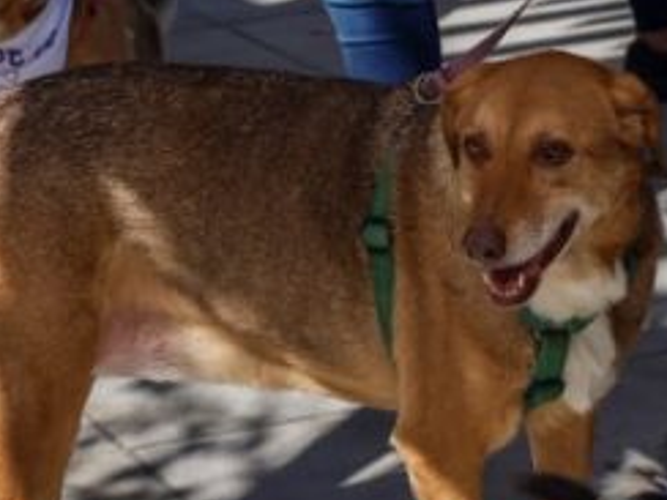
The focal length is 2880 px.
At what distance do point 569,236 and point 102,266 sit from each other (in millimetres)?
751

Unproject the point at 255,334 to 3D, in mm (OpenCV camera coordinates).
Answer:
(-118, 129, 4374)

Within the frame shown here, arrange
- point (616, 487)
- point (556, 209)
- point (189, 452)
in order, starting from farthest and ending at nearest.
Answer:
1. point (189, 452)
2. point (556, 209)
3. point (616, 487)

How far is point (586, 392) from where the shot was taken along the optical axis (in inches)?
163

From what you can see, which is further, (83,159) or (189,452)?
(189,452)

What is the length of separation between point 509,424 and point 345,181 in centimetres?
44

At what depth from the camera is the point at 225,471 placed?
5370 millimetres

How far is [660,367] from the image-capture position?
574 cm

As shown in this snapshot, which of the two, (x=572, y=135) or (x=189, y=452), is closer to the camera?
(x=572, y=135)

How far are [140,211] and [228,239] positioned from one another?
14 cm

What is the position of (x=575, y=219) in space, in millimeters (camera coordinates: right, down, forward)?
(331, -41, 3969)

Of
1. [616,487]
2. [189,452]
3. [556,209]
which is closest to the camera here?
[616,487]

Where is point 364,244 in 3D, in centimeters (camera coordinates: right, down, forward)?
(5, -1, 421)

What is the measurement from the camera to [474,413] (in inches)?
163

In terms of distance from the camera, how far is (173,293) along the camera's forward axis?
14.3 ft

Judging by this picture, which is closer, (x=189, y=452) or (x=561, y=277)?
(x=561, y=277)

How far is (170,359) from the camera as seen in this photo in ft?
14.6

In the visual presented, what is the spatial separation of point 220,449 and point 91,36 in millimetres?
1102

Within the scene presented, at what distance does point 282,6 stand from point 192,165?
4.79 m

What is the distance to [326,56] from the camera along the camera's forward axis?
331 inches

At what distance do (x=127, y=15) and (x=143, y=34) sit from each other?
38 cm

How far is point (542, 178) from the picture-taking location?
155 inches

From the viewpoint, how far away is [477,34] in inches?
336
